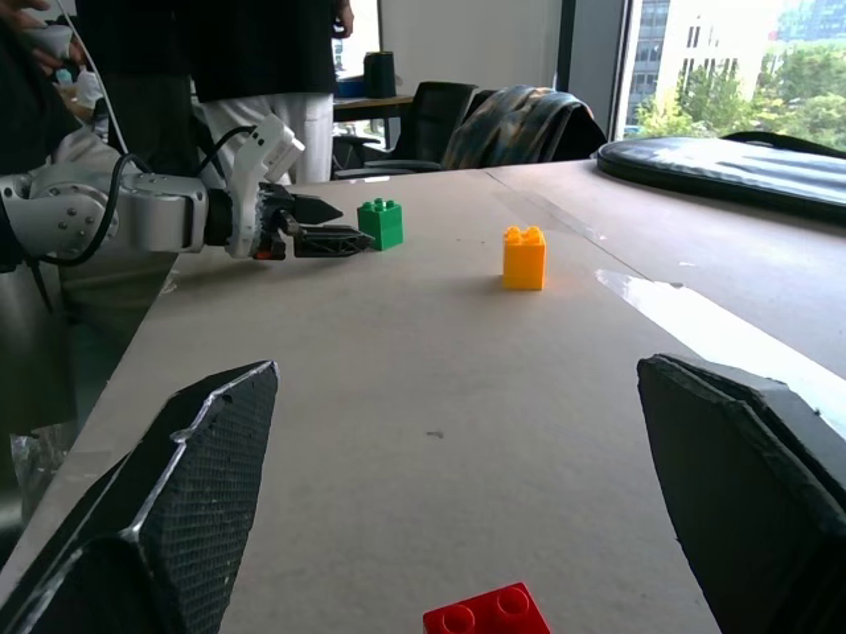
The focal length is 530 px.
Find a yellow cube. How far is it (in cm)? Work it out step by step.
Pixel: (525, 255)
Edges: (524, 230), (524, 289)
Apparent span = 289 − 230 = 59 px
Real span ≈ 4.7 cm
Depth = focal length × real span / apparent span = 530 × 4.7 / 59 = 42.2 cm
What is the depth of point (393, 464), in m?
0.244
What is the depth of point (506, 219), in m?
0.569
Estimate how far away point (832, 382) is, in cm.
28.4
